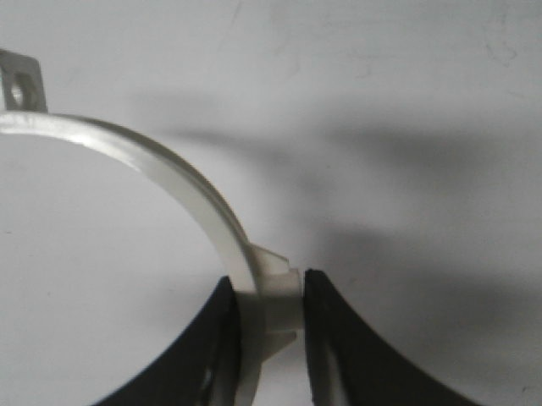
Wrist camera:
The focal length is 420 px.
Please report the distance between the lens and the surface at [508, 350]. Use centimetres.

18.9 centimetres

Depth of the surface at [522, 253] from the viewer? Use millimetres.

185 millimetres

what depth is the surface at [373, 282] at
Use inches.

7.5 inches

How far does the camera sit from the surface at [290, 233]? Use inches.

7.5 inches

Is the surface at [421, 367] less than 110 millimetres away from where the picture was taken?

no

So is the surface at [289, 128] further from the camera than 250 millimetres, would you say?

no

